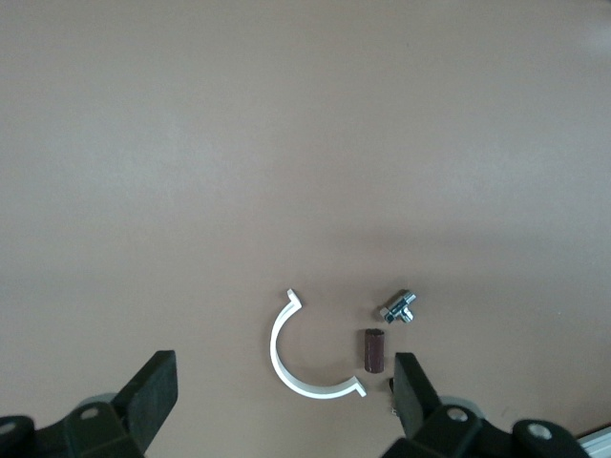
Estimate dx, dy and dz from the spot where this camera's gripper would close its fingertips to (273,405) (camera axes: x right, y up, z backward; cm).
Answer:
(-4.5, -21.1, -41.7)

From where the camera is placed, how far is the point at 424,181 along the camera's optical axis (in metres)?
0.560

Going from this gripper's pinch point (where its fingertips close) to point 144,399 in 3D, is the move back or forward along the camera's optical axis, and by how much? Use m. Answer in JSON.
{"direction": "back", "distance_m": 0.043}

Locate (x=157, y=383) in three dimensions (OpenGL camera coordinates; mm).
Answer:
(-54, -53, -131)

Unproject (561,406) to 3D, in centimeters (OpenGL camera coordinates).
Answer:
(42.1, -29.0, -61.0)

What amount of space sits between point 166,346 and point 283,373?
0.600 ft

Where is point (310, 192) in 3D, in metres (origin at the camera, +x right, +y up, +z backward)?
(0.003, 0.061, -0.552)

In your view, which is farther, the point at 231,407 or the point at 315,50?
the point at 231,407

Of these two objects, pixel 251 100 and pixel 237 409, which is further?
pixel 237 409

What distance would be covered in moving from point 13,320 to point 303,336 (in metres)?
0.433

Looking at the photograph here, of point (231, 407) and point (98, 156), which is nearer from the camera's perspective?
point (98, 156)

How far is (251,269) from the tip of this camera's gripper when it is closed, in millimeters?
402

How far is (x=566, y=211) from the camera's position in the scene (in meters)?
0.577

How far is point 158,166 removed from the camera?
53.6 cm

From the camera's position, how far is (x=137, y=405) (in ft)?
0.382

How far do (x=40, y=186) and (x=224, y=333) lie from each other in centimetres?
34.2

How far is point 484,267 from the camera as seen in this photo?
57.8 cm

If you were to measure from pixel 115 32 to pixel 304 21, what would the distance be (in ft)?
0.874

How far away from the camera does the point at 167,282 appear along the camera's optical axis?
1.817ft

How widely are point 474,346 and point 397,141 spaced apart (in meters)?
0.348

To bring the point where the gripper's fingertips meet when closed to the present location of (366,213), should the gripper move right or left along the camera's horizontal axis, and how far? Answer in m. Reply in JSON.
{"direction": "right", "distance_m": 0.097}

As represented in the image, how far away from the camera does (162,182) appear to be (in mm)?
539

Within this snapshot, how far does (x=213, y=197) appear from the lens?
545mm

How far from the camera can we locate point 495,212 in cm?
57.0

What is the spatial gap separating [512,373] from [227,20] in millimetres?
699
